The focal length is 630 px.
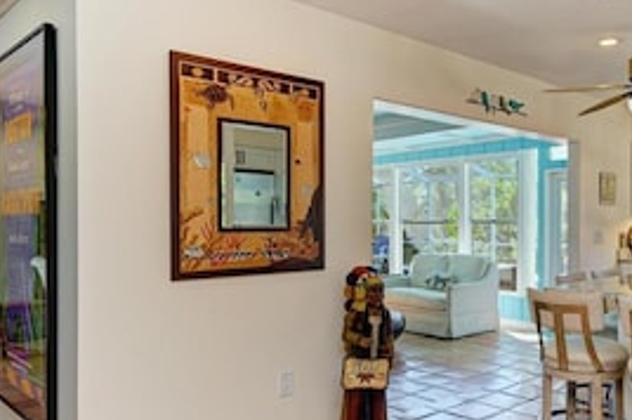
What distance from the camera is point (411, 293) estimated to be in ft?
21.9

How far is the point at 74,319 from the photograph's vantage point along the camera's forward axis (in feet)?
9.31

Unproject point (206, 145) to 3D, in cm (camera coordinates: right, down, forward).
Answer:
(-47, -30, 309)

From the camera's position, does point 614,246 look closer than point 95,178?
No

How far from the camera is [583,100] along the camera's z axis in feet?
17.5

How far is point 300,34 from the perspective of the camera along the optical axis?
343cm

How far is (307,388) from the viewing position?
3.45 m

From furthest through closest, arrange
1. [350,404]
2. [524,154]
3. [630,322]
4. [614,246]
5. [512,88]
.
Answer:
[524,154] > [614,246] > [512,88] > [350,404] > [630,322]

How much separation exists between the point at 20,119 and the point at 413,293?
14.2ft

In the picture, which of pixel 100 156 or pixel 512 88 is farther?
pixel 512 88

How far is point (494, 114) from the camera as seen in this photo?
4.52 meters

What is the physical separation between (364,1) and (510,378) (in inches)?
121

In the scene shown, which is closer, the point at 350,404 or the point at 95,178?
the point at 95,178

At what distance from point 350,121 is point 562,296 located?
152 cm

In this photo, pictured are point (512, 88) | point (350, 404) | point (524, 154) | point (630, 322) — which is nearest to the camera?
point (630, 322)

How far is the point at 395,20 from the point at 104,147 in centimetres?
172

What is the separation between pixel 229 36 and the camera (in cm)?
319

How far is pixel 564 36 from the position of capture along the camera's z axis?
12.2 ft

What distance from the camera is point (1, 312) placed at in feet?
12.1

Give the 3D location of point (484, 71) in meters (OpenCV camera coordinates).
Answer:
(1.26, -1.01, 4.46)

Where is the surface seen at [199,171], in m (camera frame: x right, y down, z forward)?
(-0.49, -0.18, 3.07)

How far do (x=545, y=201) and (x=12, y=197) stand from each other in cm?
549

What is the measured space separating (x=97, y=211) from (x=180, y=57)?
77 cm
